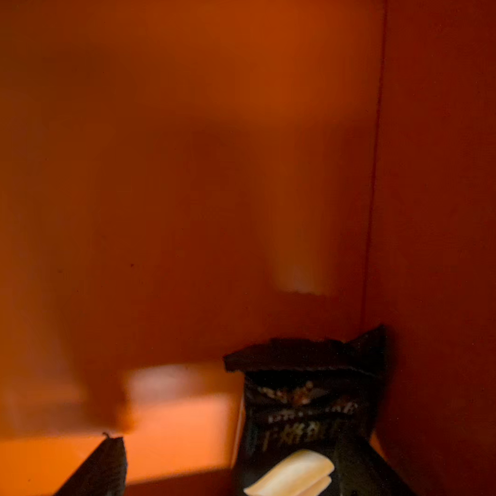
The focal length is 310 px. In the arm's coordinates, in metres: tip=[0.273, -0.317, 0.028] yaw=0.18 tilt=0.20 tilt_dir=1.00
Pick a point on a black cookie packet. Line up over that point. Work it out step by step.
Black cookie packet: at (291, 433)
Spot straight below the gripper: (232, 451)
Error right in the image ≈ 0.017 m
Error up in the image ≈ 0.009 m
Image right, in the arm's axes = (cos(yaw), sin(yaw)) = (cos(0.18), sin(0.18)) = (0.984, 0.179)
Image up, in the arm's axes = (-sin(yaw), cos(yaw)) = (-0.179, 0.984)
Move = error right × image right + error up × image up = 0.017 × (0.984, 0.179) + 0.009 × (-0.179, 0.984) = (0.015, 0.012) m
Goal = tip + move = (0.273, -0.317) + (0.015, 0.012) = (0.288, -0.305) m
Length of the move = √(0.015² + 0.012²) = 0.019 m
Lined up before the move (within 0.02 m)? 0.019 < 0.02, so yes
